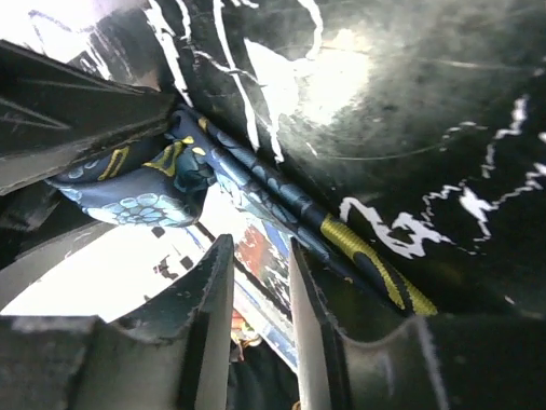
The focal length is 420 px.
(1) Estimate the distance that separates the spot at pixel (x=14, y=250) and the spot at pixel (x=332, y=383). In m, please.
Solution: 0.151 metres
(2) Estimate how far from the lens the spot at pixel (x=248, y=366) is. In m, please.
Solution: 1.023 metres
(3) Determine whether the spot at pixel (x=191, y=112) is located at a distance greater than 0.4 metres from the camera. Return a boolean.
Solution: false
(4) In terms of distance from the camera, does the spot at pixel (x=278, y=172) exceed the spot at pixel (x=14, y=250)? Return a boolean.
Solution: false
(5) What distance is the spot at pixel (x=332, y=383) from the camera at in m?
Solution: 0.062 metres
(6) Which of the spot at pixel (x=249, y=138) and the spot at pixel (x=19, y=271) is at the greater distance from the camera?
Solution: the spot at pixel (x=19, y=271)
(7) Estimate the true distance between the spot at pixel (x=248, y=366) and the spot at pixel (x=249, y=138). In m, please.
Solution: 0.988 metres
